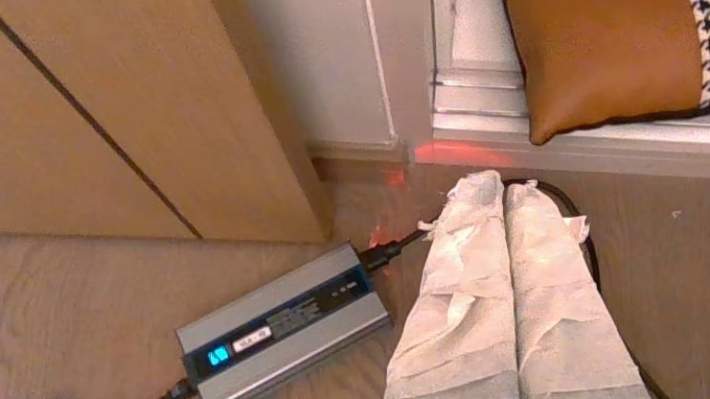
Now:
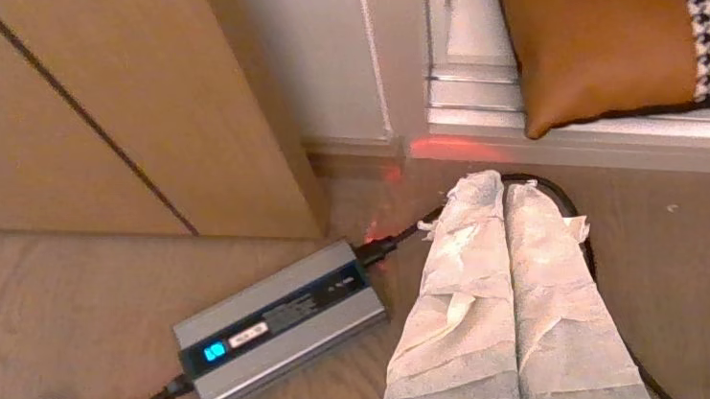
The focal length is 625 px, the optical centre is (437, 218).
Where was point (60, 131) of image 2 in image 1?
[66, 136]
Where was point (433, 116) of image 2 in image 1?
[438, 121]
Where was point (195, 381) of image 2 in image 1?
[199, 385]
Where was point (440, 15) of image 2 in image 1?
[445, 21]
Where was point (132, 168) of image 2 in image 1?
[137, 172]
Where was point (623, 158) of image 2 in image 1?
[627, 164]
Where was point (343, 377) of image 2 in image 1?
[346, 382]
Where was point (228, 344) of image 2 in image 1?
[232, 349]
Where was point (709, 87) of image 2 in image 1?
out of view
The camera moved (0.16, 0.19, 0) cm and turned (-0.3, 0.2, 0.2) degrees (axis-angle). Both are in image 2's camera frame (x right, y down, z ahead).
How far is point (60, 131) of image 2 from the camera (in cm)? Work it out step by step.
Match in image 1: (66, 136)
Lens distortion: small
Corrected for the turn = (66, 136) rotated by (0.3, -0.2, -0.2) degrees = (62, 134)
Parallax in y = 134 - 131 = 3 px, too small to triangulate
Depth by eye ~ 56.7 cm
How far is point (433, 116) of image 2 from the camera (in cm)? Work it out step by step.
Match in image 1: (438, 121)
Lens distortion: small
Corrected for the turn = (438, 121) rotated by (0.3, -0.2, -0.2) degrees = (435, 118)
Parallax in x = 435 - 433 = 2 px, too small to triangulate
Depth by eye ~ 79.7 cm
